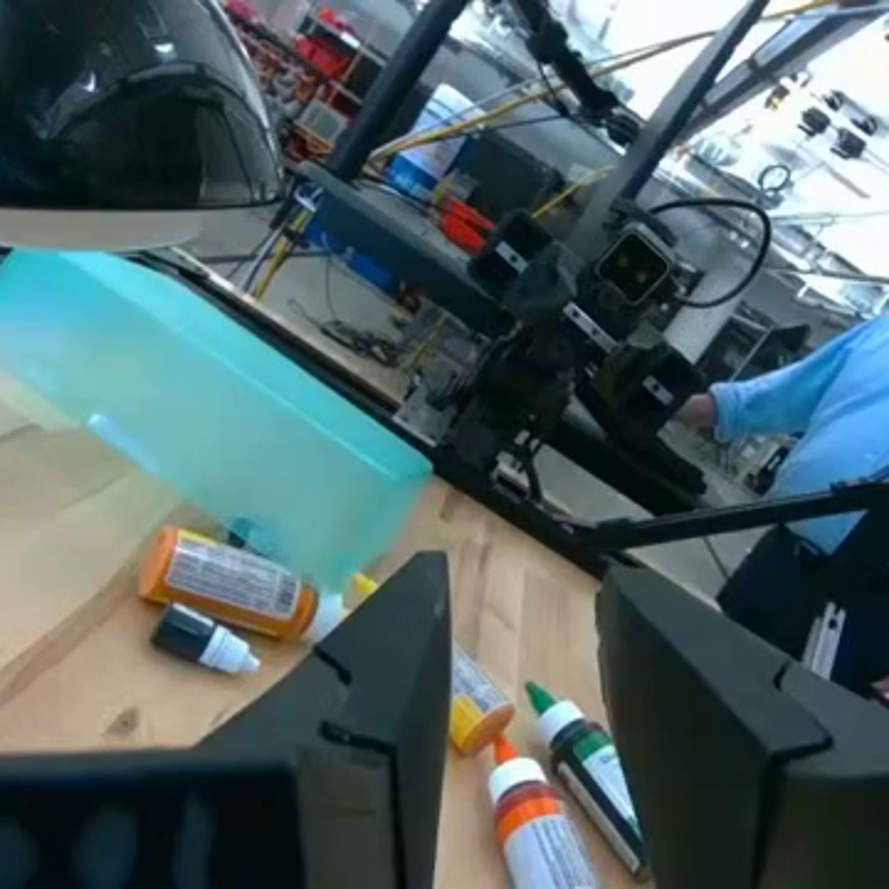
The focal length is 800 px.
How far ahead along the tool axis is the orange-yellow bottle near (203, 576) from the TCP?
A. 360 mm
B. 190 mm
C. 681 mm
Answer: B
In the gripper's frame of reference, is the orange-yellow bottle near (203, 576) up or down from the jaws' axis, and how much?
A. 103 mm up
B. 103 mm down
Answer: B
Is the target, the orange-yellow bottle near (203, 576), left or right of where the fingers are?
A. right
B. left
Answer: B
